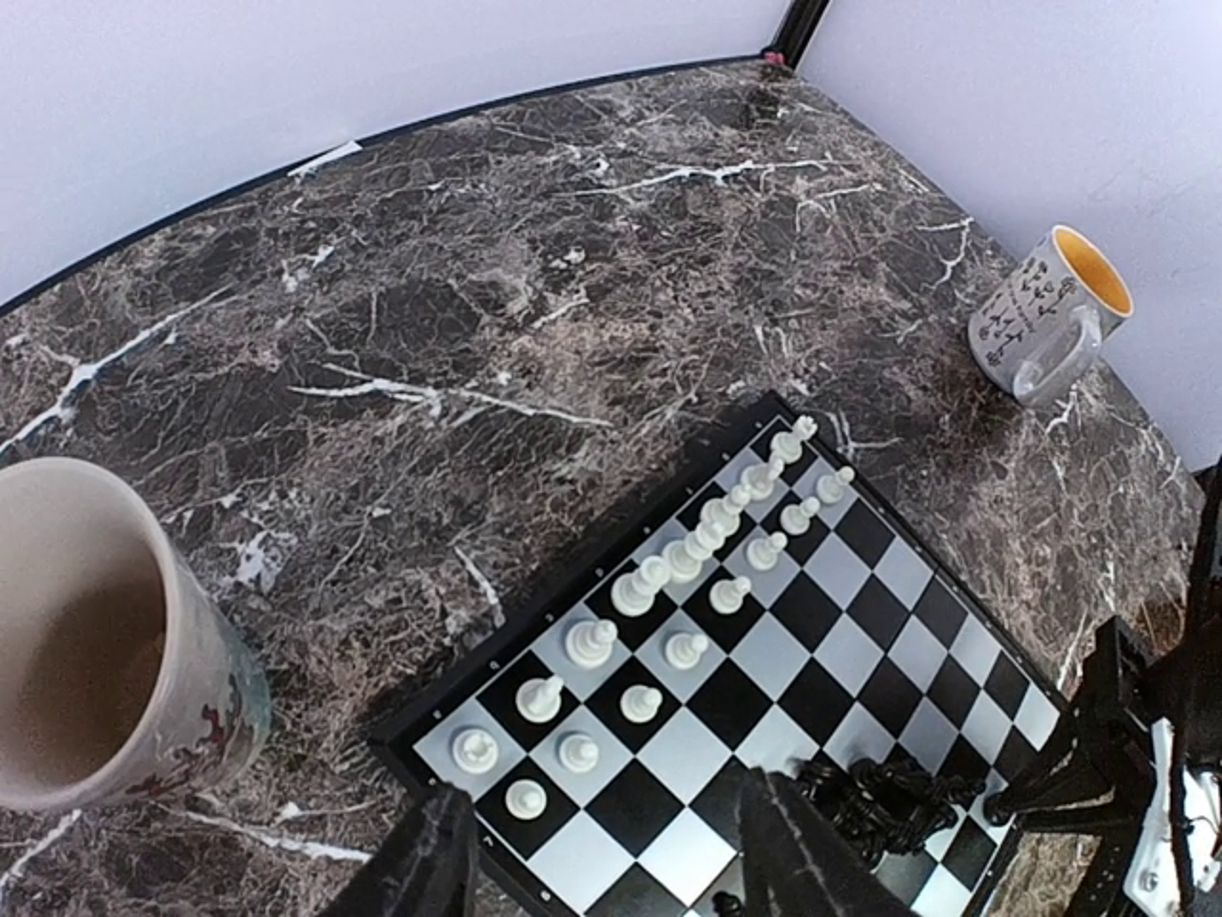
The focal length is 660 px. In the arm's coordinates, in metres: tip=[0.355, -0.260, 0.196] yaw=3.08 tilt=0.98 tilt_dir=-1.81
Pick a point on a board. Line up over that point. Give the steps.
Board: pixel (860, 650)
Where the gripper would land: (505, 810)
Offset right in the picture: about 0.172 m
Offset up in the picture: about 0.070 m
Picture right, in the arm's axes = (cos(yaw), sin(yaw)) = (cos(3.08), sin(3.08)) = (-0.998, 0.062)
Picture up, in the arm's axes = (-sin(yaw), cos(yaw)) = (-0.062, -0.998)
Move = offset right * picture right + offset up * picture up = 0.172 * (-0.998, 0.062) + 0.070 * (-0.062, -0.998) = (-0.176, -0.059) m
Goal = tip + move = (0.355, -0.260) + (-0.176, -0.059) = (0.179, -0.319) m
Distance to move = sqrt((-0.176)^2 + (-0.059)^2) = 0.186 m
Lined up to begin with (within 0.02 m)? 0.186 >= 0.02, so no
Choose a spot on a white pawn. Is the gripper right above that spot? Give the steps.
White pawn: pixel (766, 549)
Where the gripper would land: (505, 810)
Offset right in the picture: about 0.116 m
Offset up in the picture: about 0.115 m
Picture right, in the arm's axes = (cos(yaw), sin(yaw)) = (cos(3.08), sin(3.08)) = (-0.998, 0.062)
Picture up, in the arm's axes = (-sin(yaw), cos(yaw)) = (-0.062, -0.998)
Move = offset right * picture right + offset up * picture up = 0.116 * (-0.998, 0.062) + 0.115 * (-0.062, -0.998) = (-0.123, -0.108) m
Goal = tip + move = (0.355, -0.260) + (-0.123, -0.108) = (0.232, -0.368) m
Distance to move = sqrt((-0.123)^2 + (-0.108)^2) = 0.164 m
Lined up (within 0.02 m)? 0.164 >= 0.02, so no
